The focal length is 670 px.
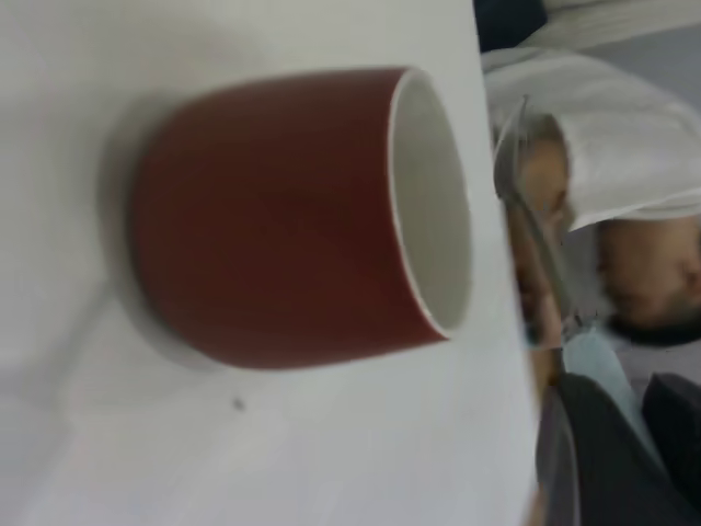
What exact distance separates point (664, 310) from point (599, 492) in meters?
1.168

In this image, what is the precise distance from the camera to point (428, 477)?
0.409 meters

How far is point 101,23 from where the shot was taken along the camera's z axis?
0.661 ft

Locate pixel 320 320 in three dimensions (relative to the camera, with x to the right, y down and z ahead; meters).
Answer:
(-0.010, 0.013, 0.181)

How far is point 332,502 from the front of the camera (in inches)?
11.79

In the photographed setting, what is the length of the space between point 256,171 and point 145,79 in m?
0.068

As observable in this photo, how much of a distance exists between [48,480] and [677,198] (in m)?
0.958

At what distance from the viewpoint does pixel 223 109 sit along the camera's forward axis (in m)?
0.192

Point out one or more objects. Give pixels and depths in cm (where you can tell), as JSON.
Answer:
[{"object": "spoon", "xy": [548, 258]}, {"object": "red cup", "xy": [296, 218], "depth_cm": 17.1}]

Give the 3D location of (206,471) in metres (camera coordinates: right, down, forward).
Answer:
(-0.051, 0.067, 0.226)

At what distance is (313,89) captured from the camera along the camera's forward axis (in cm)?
18.6

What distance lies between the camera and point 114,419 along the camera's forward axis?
193 mm

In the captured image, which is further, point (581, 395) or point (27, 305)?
point (27, 305)

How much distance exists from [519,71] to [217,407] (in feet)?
2.815

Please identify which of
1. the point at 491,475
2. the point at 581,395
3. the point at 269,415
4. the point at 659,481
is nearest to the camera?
the point at 659,481

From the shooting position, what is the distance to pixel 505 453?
589mm

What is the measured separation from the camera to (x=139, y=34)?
21.6cm

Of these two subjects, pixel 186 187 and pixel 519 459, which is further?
pixel 519 459
